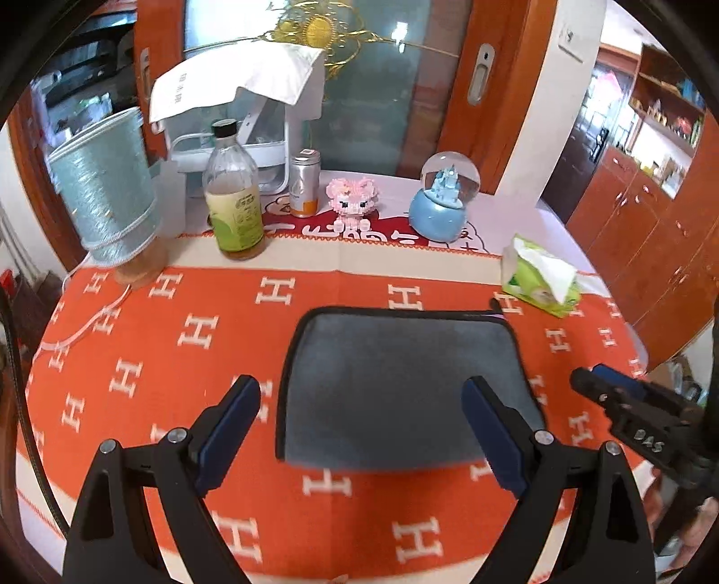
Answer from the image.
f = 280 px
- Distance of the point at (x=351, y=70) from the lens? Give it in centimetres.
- about 43.6 centimetres
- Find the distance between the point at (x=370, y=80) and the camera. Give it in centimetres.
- about 46.4 centimetres
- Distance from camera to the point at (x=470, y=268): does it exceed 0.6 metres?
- no
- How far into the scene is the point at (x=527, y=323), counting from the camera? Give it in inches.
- about 14.7 inches
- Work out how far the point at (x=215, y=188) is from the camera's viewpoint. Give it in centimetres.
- about 28.1 centimetres
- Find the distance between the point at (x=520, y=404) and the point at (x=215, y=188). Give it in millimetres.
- about 445 millimetres
